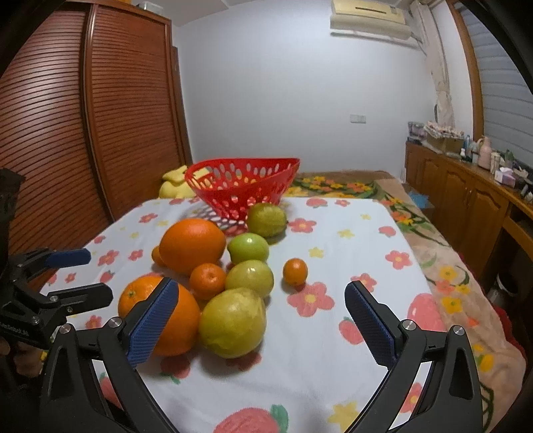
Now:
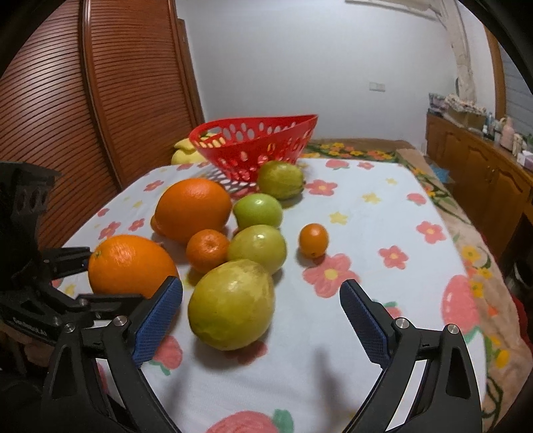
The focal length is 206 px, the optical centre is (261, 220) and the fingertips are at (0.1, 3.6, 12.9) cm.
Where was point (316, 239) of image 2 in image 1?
[298, 271]
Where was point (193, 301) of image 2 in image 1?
[205, 320]
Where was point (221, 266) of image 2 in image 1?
[224, 293]
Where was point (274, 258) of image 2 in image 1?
[265, 286]
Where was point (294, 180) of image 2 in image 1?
[278, 220]
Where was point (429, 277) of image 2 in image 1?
[396, 297]
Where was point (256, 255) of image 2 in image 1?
[250, 284]
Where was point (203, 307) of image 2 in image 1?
[213, 323]
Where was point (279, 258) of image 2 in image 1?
[269, 286]
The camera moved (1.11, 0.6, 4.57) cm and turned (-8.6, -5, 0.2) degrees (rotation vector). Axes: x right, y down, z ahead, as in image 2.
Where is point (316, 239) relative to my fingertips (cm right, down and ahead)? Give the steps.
Same point in image 1: (298, 271)
Lens distortion: small
Corrected for the turn = (298, 271) rotated by (8.6, 5, -0.2) degrees = (316, 240)
Disparity in y = 240 − 239 = 1 px, too small to triangulate
Estimated depth ≈ 19.2 cm
Right of the camera ≈ 5.3 cm
Down from the camera ≈ 1.8 cm
From the fingertips = (right, down, depth) − fingertips = (5.3, 1.8, 19.2) − (0.1, 3.6, 12.9) = (5.2, -1.8, 6.3) cm
Between the fingers? no
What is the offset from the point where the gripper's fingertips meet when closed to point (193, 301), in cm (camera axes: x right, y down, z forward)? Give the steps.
Same point in image 1: (205, 320)
Lens distortion: large, but it has little effect on this depth
Corrected for the turn = (205, 320) rotated by (8.6, 5, -0.2) degrees = (227, 283)
Disparity in x = 227 − 193 = 34 px
Pixels from centre = 227 − 261 = -34 px
Depth = (focal length × move right − pixels from centre × move ahead) ÷ disparity = (206 × 1.11 − (-34) × 4.57) ÷ 34 = (228.66 − (-155.38)) ÷ 34 = 384.04 ÷ 34 = 11.3 cm
Right of the camera ≈ -4.1 cm
Down from the camera ≈ 4.9 cm
From the fingertips = (right, down, depth) − fingertips = (-4.1, 4.9, 11.3) − (0.1, 3.6, 12.9) = (-4.2, 1.3, -1.6) cm
Between the fingers? maybe
